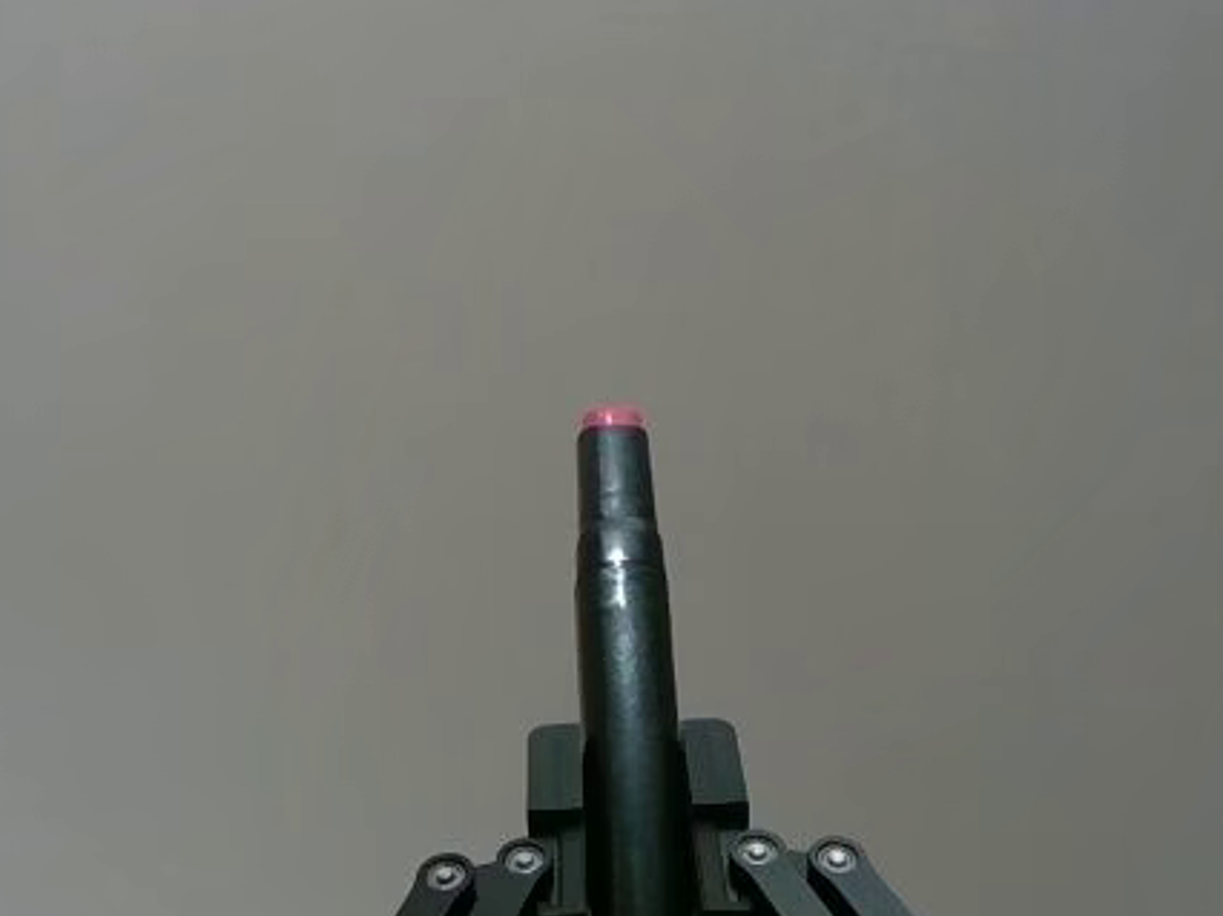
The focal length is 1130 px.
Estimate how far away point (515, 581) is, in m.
0.317
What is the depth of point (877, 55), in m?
0.280
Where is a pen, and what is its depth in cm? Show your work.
Pixel: (627, 618)
Endpoints: (581, 700), (675, 695)
Size in pixels = √((675 − 581)² + (700 − 695)²) = 94 px
True size ≈ 1.3 cm
Depth = focal length × true size / size in pixels = 1130 × 1.3 / 94 = 15.6 cm
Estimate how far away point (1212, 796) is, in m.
0.258
